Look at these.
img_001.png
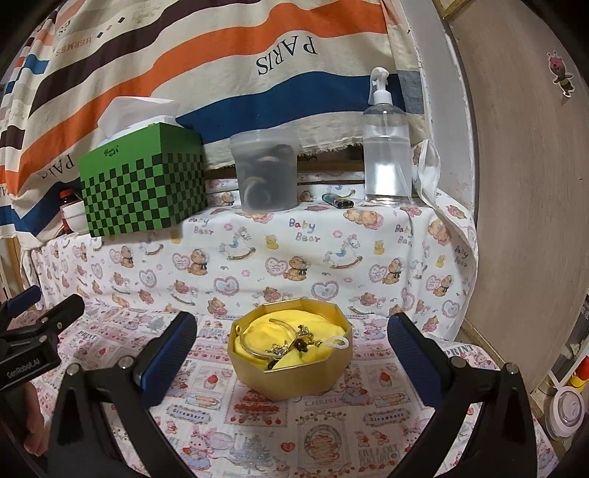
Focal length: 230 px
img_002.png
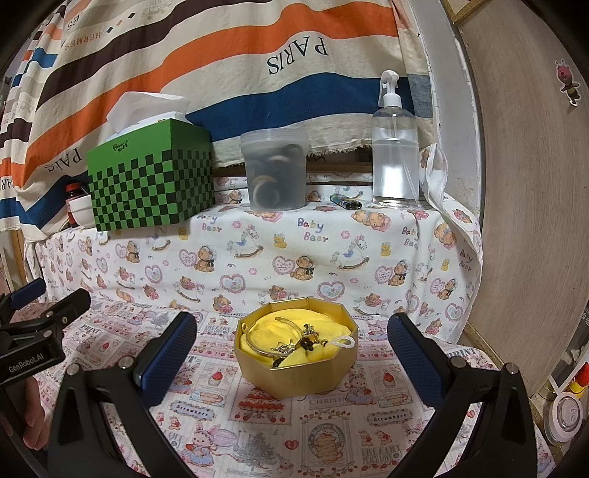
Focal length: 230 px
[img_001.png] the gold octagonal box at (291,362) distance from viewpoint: 17.0 centimeters
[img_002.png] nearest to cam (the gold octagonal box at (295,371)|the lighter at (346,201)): the gold octagonal box
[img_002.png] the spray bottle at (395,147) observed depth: 27.0 centimeters
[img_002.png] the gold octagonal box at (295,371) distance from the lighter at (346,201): 21.0 centimeters
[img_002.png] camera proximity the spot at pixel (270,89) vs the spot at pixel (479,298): the spot at pixel (479,298)
